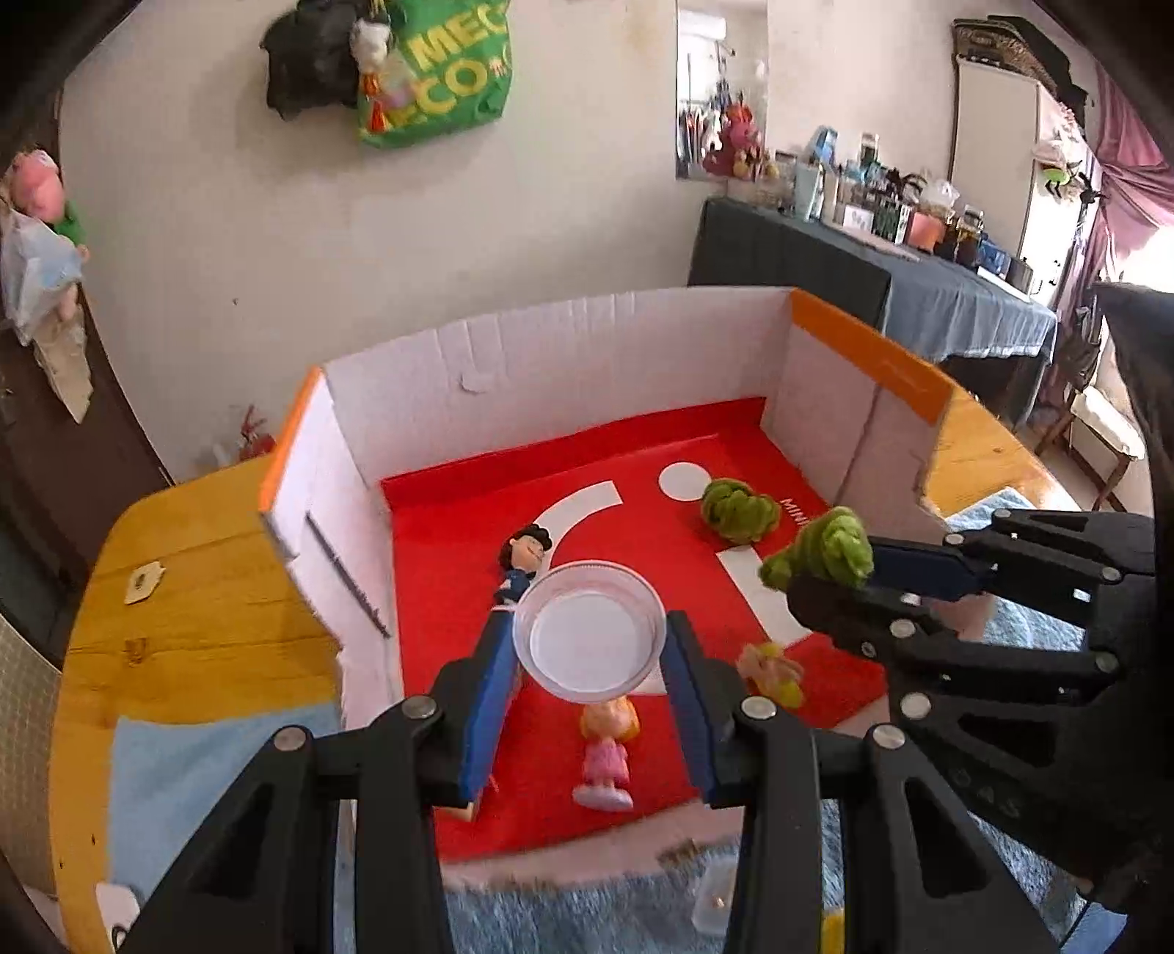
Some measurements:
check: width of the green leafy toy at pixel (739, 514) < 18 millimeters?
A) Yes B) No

B

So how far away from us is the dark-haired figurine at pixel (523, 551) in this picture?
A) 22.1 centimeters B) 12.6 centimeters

A

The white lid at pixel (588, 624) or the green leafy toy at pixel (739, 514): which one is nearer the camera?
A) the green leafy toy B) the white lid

B

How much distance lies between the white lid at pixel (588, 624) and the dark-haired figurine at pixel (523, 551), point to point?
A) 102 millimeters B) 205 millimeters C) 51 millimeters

A

